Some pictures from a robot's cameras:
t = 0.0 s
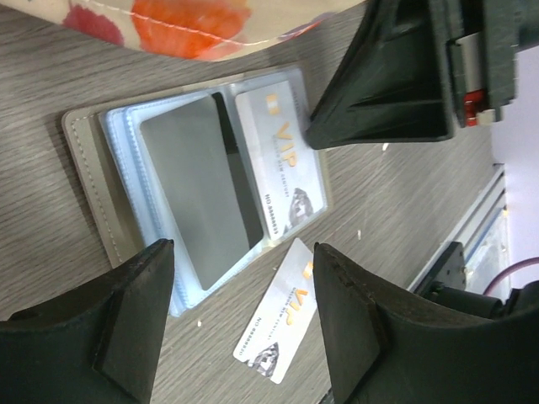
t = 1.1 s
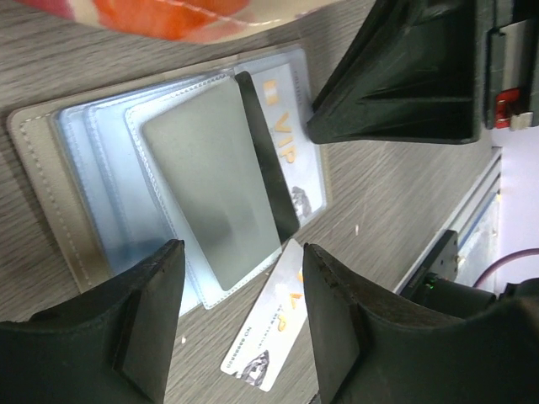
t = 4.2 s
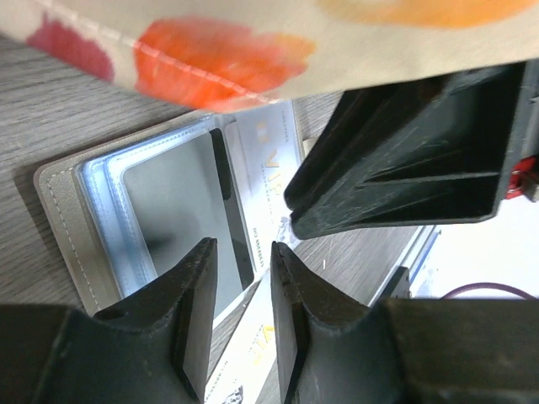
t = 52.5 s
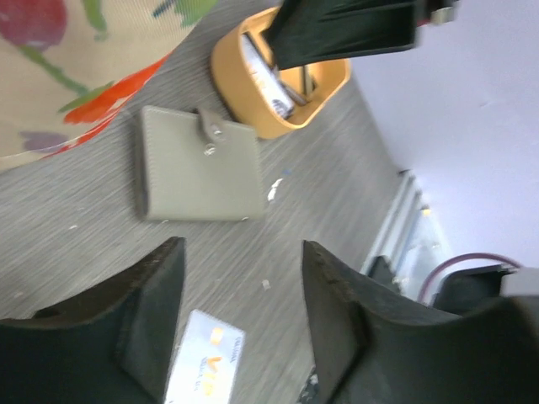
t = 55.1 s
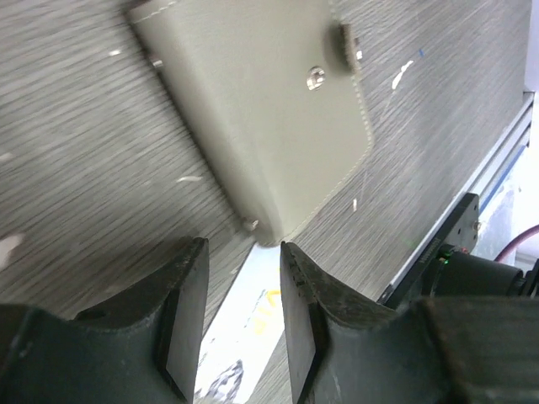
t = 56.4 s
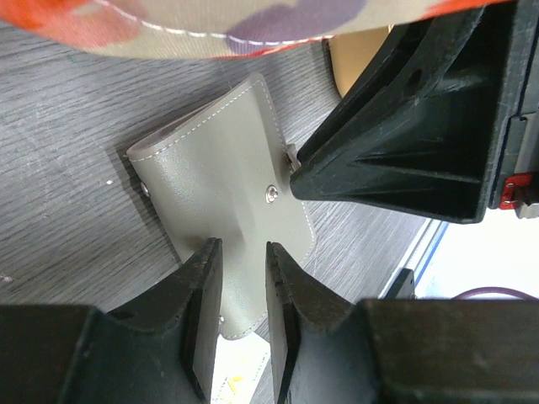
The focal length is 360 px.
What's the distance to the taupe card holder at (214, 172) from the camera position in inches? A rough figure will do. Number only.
6

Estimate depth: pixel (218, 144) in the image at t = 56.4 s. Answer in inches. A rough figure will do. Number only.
6

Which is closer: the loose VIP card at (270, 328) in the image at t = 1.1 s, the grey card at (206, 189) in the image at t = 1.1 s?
grey card

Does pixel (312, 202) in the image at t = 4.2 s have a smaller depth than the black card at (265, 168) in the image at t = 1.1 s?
yes

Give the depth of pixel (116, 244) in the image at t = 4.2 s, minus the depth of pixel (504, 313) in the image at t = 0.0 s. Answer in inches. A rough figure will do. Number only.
-8

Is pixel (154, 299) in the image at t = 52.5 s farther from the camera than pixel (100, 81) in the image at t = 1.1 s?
no

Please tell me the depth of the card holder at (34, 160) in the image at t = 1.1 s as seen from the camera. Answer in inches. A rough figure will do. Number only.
5

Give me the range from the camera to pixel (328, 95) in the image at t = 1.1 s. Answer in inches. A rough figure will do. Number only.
7

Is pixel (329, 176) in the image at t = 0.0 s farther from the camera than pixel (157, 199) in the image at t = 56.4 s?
yes

